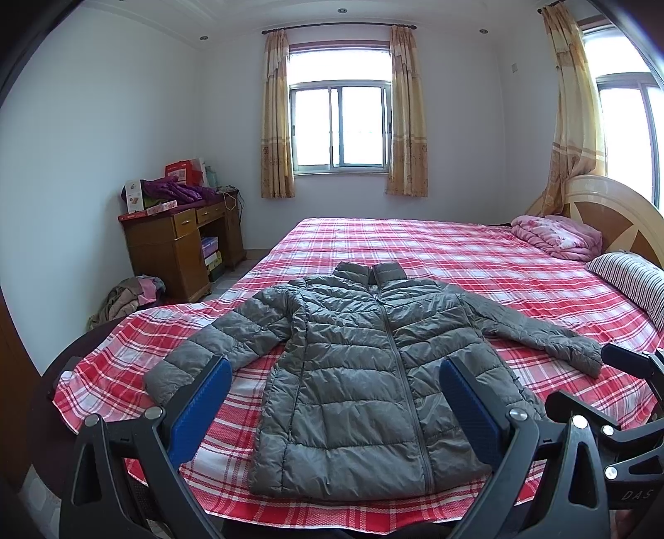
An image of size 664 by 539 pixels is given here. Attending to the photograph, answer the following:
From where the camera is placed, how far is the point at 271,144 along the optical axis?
7.006ft

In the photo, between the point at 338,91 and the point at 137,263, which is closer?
the point at 137,263

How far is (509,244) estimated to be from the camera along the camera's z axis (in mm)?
1176

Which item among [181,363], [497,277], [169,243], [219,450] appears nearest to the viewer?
[219,450]

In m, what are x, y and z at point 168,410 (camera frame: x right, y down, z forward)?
(-0.059, 0.045, 0.069)

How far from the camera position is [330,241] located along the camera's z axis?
117.8 cm

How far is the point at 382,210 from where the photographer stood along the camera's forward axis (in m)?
2.419

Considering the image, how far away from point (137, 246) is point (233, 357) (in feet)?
5.798

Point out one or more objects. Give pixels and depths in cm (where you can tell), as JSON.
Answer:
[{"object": "wooden desk", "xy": [183, 249], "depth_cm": 157.9}, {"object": "grey puffer jacket", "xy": [357, 373], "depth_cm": 39.5}, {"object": "striped pillow", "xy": [635, 282]}, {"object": "folded pink quilt", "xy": [556, 239]}, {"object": "red plaid bed", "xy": [457, 253], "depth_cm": 101.4}]

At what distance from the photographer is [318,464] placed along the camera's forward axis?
0.856 feet

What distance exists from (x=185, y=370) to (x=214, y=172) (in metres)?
2.594

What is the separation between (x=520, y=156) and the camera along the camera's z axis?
1.699 m

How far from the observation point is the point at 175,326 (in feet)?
1.691

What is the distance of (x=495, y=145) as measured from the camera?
1.951m

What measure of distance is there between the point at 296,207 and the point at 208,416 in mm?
2557

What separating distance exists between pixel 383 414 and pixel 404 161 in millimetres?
2300

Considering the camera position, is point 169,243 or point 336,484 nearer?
point 336,484

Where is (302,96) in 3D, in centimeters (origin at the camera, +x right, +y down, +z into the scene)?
(-31.9, -191.5, 206.2)
